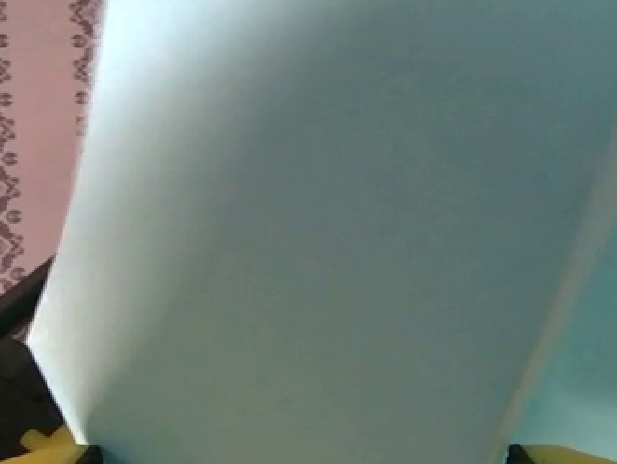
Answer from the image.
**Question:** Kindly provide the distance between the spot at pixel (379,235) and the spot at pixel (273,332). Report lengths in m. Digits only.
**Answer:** 0.018

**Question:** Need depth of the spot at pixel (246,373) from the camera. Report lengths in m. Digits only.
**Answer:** 0.085

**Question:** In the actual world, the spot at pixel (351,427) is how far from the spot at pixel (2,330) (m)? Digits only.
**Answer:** 0.103

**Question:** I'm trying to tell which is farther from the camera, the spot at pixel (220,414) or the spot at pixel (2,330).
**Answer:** spot at pixel (2,330)

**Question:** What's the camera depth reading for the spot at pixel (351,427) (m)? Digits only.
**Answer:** 0.083

